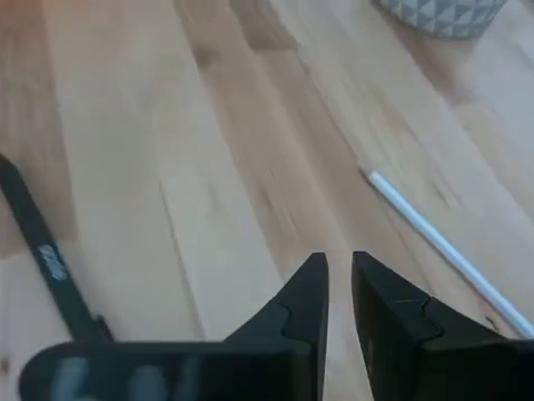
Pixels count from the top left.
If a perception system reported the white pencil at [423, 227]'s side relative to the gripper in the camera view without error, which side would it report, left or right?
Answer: right
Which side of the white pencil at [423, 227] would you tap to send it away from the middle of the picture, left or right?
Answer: left
